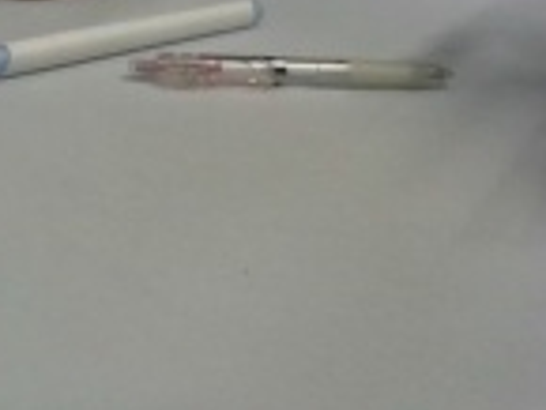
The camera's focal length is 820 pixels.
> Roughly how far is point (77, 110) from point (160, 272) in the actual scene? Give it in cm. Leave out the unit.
9.8
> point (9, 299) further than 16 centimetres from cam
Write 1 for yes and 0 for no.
1
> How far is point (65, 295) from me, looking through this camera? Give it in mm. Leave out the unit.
225
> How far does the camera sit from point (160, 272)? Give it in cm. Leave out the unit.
24.2
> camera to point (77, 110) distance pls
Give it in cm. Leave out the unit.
31.1
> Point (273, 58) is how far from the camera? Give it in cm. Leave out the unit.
36.4
